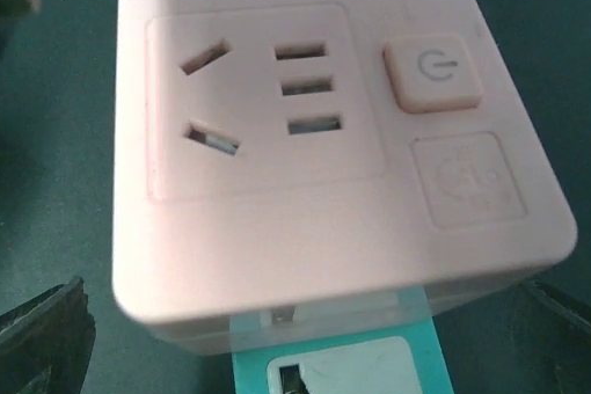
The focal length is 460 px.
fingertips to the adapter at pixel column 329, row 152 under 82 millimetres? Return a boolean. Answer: true
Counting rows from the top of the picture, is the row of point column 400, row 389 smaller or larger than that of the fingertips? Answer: larger
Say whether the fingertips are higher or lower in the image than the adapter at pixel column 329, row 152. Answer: lower
